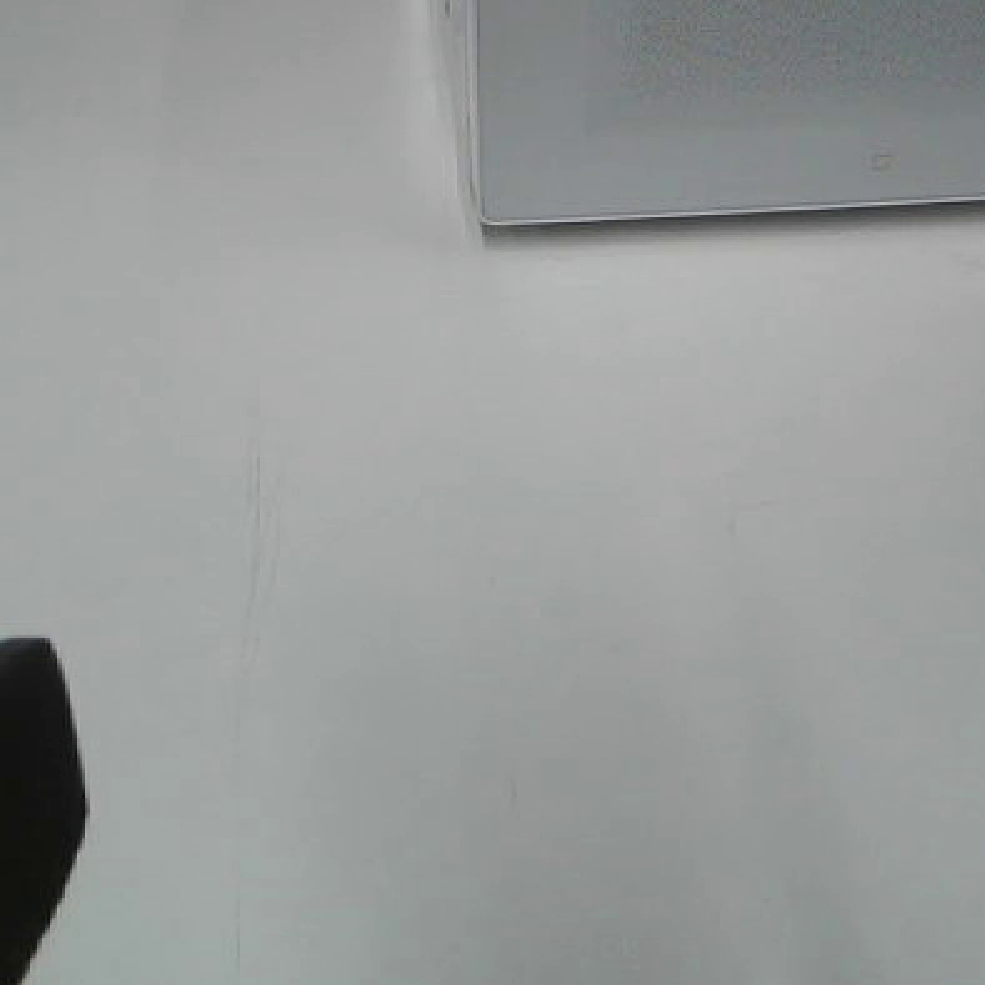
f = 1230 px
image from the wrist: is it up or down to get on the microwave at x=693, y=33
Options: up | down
up
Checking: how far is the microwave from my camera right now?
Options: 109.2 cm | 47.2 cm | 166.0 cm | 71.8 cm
47.2 cm
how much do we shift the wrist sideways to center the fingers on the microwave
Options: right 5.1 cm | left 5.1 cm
right 5.1 cm
